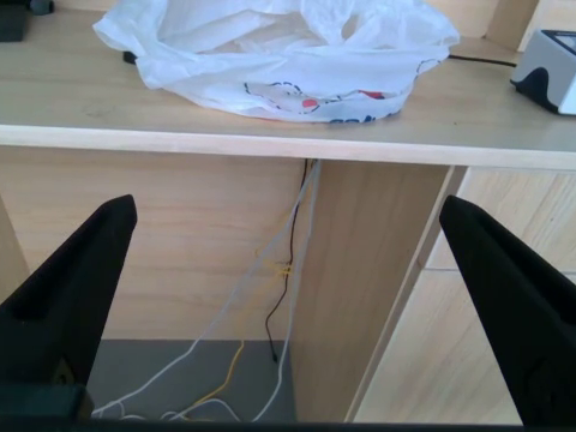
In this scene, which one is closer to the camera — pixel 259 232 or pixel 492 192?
pixel 492 192

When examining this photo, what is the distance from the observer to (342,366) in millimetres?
684

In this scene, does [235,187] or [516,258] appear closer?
[516,258]

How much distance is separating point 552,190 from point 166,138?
363 mm

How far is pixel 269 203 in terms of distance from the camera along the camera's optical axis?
895 millimetres

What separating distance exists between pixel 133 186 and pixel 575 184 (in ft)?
2.484

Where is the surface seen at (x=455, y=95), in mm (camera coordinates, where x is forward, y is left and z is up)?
(468, -191, 138)

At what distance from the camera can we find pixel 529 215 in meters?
0.413

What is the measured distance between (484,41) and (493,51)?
6.7 cm

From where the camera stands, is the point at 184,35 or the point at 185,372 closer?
the point at 184,35

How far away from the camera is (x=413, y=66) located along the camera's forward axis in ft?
1.229

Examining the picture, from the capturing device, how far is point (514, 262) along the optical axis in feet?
0.343

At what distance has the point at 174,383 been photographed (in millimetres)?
1077

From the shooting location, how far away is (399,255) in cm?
48.9

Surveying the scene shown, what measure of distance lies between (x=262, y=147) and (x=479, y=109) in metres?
0.251

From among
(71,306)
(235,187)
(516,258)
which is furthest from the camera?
(235,187)

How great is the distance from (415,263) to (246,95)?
0.269 metres

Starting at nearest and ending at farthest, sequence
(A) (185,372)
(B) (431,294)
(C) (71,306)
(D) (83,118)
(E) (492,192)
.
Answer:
(C) (71,306), (D) (83,118), (E) (492,192), (B) (431,294), (A) (185,372)

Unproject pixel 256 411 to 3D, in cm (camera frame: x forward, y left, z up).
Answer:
(105.5, 8.7, -52.8)

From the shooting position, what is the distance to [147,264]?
99.2cm

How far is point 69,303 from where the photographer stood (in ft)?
0.262

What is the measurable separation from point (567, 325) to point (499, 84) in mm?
516

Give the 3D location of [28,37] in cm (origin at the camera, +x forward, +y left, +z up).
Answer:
(50.9, 34.8, 23.9)
